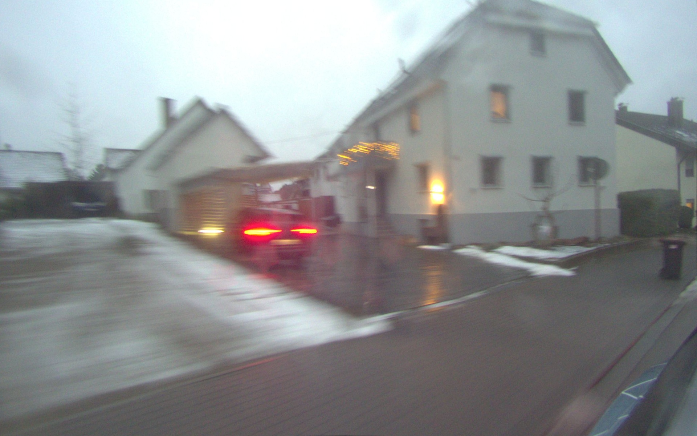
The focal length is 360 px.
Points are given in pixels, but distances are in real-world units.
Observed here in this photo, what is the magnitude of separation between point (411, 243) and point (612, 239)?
7.27 metres

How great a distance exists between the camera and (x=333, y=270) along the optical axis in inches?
362

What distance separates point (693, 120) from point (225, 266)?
149 ft

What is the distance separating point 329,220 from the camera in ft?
83.7

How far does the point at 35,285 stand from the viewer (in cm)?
622

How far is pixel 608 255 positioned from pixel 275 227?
34.2 feet

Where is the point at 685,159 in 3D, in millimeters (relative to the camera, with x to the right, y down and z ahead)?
(23670, -3624, 24992)

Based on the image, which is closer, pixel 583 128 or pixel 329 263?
pixel 329 263

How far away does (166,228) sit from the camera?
13321 mm

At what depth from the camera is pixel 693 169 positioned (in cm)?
2615

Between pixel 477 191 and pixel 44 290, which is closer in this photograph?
pixel 44 290

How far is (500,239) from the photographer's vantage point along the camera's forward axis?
1365 centimetres

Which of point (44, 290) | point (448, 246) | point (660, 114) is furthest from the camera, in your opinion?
point (660, 114)

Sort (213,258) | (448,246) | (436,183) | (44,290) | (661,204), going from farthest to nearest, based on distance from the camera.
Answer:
1. (661,204)
2. (436,183)
3. (448,246)
4. (213,258)
5. (44,290)

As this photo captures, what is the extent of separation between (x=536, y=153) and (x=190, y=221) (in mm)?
12900

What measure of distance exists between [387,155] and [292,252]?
890cm

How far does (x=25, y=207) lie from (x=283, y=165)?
1249 inches

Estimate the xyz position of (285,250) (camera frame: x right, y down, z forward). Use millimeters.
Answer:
(-1496, 908, 9327)

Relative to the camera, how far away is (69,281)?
21.2ft

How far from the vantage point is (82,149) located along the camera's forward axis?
1158 inches

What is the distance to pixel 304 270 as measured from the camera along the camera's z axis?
9117 mm

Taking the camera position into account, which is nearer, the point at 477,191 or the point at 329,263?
the point at 329,263

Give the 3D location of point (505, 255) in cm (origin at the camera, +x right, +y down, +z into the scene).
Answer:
(478, 118, 1067)
